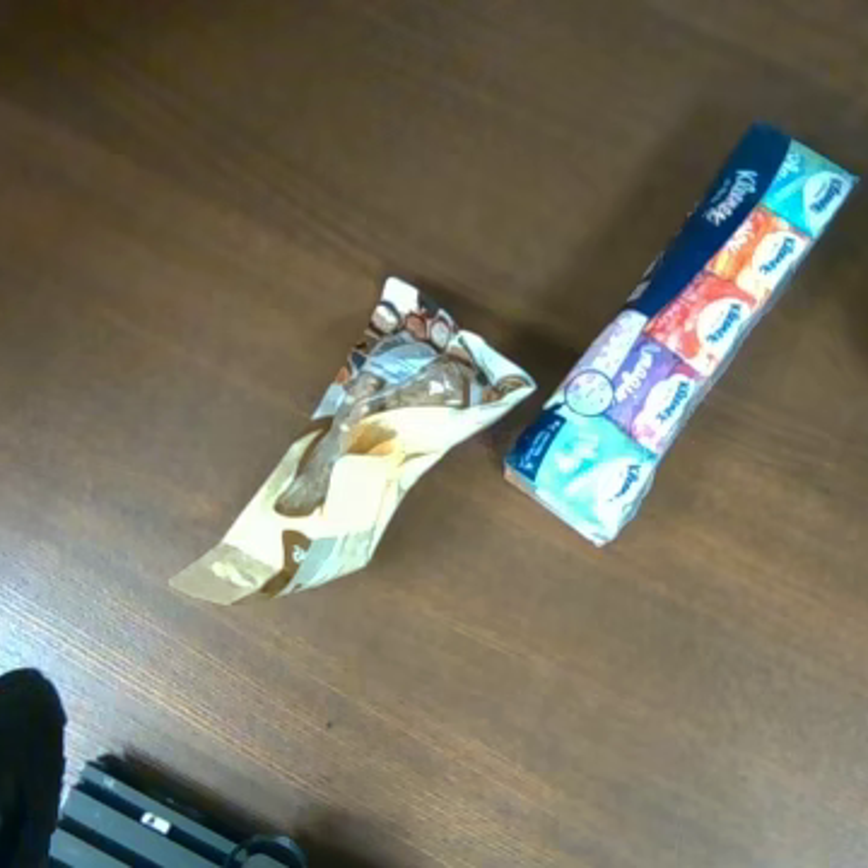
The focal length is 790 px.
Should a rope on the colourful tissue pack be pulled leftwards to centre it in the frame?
Yes.

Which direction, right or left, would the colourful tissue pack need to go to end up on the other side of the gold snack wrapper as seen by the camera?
Left.

